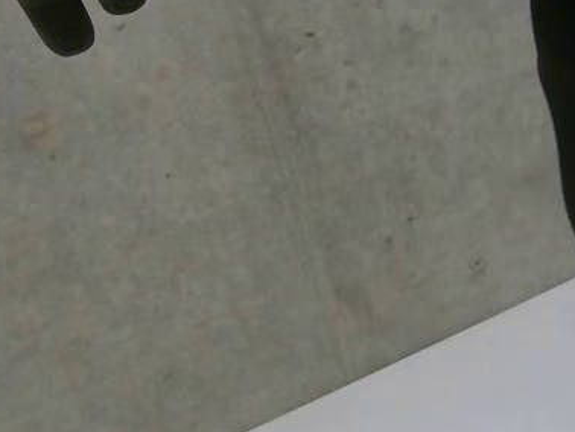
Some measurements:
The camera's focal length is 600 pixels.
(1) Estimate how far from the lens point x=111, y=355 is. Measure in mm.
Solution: Roughly 673 millimetres from the viewpoint.
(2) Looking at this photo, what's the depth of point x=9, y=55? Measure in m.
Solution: I'd estimate 0.62 metres.
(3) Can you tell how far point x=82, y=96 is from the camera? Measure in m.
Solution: It's about 0.64 metres away.
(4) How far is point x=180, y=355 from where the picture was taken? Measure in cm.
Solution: Close to 70 centimetres.
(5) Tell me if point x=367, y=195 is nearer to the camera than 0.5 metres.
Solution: No
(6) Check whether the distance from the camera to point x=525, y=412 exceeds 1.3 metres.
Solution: No
